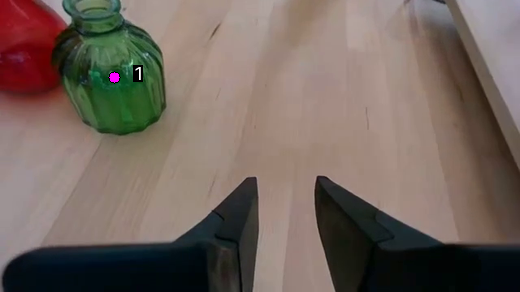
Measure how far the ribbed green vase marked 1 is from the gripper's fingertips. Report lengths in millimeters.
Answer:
The ribbed green vase marked 1 is located 124 millimetres from the end effector's fingertips.
